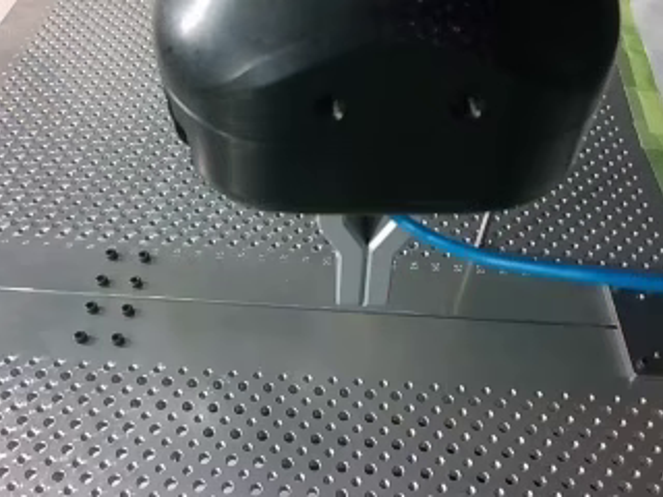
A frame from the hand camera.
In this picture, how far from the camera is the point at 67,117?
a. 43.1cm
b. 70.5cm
b. 70.5cm
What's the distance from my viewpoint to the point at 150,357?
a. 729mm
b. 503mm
b. 503mm
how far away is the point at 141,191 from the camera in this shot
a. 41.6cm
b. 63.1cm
b. 63.1cm
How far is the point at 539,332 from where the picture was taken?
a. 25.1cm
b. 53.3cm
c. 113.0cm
b. 53.3cm
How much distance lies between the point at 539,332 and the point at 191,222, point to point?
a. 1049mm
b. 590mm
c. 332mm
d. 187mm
c. 332mm
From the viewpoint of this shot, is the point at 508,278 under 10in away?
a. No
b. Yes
a. No
